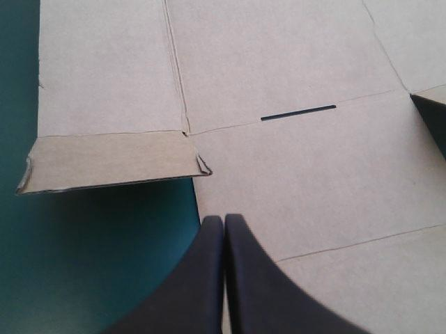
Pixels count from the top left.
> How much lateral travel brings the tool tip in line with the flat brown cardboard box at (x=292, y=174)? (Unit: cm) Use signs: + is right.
+5.0
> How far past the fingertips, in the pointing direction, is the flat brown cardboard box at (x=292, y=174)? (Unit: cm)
11.8
